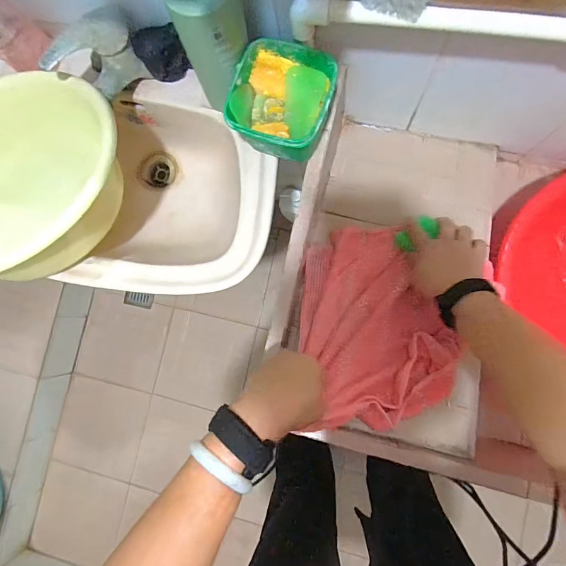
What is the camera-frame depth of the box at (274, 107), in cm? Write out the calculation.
Edges: (298, 44), (263, 153)
Real span across the view ≈ 14.1 cm
Apparent span = √((298 - 263)² + (153 - 44)²) = 114 px
Focal length ≈ 380 px
Depth = focal length · real span / apparent span = 380 · 14.1 / 114 = 47.0 cm
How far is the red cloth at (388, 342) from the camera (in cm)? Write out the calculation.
Edges: (378, 228), (378, 430)
Real span across the view ≈ 27.8 cm
Apparent span = 430 - 228 = 202 px
Depth = focal length · real span / apparent span = 380 · 27.8 / 202 = 52.3 cm
